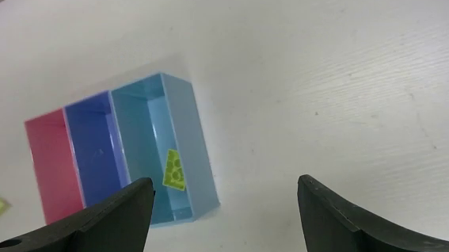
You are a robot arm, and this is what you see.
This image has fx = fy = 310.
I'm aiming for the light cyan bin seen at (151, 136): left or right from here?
left
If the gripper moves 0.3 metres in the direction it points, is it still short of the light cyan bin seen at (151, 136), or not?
Nope
